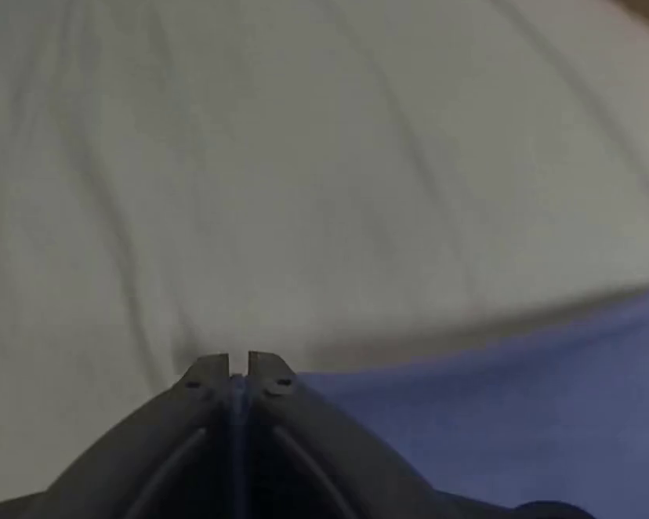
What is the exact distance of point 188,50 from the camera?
31.8cm

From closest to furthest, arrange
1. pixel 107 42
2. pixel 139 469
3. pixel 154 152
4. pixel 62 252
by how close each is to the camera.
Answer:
pixel 139 469
pixel 62 252
pixel 154 152
pixel 107 42

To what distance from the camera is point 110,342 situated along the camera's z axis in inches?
7.65

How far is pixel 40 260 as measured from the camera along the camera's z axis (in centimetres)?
20.6

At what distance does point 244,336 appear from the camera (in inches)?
8.25

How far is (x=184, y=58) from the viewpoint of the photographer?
1.021 feet

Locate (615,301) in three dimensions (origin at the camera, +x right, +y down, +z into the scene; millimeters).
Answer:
(189, 35, 256)

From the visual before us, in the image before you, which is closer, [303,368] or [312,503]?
[312,503]

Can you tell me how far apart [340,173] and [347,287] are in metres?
0.078

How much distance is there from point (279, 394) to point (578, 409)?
0.627 ft

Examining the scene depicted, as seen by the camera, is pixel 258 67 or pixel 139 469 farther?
pixel 258 67

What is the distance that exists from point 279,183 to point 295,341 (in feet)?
0.317

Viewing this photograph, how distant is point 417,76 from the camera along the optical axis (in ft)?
1.117

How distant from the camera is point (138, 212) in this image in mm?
233

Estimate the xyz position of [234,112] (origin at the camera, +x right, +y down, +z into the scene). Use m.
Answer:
(-0.060, -0.099, 0.286)

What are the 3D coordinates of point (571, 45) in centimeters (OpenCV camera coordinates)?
(29.8, -22.6, 43.2)

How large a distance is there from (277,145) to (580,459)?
252mm

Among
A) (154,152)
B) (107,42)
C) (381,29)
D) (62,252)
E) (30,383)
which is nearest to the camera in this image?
(30,383)

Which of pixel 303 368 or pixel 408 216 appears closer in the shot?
pixel 303 368

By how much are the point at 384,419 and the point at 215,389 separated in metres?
0.116

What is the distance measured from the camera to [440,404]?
0.196m

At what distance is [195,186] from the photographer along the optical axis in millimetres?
249

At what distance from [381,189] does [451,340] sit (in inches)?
3.93
